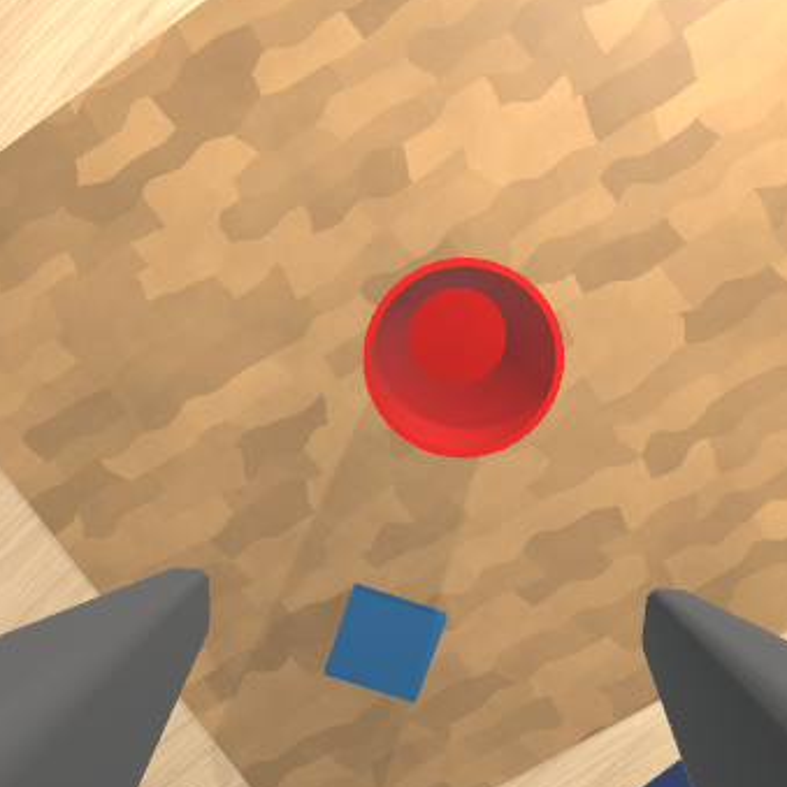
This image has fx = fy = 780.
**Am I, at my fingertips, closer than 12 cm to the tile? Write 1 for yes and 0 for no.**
0

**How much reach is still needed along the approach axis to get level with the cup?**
25.6 cm.

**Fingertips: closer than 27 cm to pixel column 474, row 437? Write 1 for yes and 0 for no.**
1

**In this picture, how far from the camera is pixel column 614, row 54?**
33.6 cm.

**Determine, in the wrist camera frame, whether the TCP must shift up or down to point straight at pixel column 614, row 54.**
Up.

